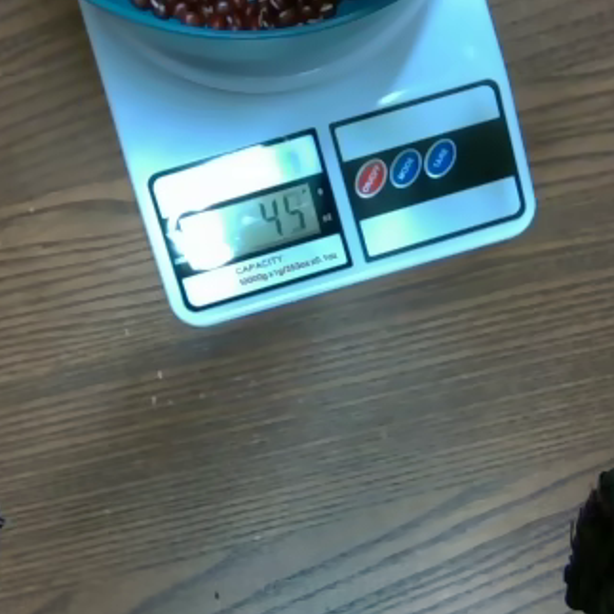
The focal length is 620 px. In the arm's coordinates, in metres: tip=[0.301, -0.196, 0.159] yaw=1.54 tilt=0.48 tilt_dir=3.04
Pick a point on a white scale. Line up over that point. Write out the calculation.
White scale: pixel (432, 221)
Going straight down, the gripper lands at: (275, 388)
Error right in the picture ≈ 0.061 m
Error up in the picture ≈ 0.069 m
Picture right, in the arm's axes = (cos(yaw), sin(yaw)) = (cos(1.54), sin(1.54)) = (0.031, 1.000)
Picture up, in the arm's axes = (-sin(yaw), cos(yaw)) = (-1.000, 0.031)
Move = error right · picture right + error up · picture up = 0.061 · (0.031, 1.000) + 0.069 · (-1.000, 0.031) = (-0.067, 0.063) m
Goal = tip + move = (0.301, -0.196) + (-0.067, 0.063) = (0.234, -0.133) m
Length of the move = √((-0.067)² + 0.063²) = 0.092 m
Already lined up (within 0.02 m)? 0.092 ≥ 0.02, so no
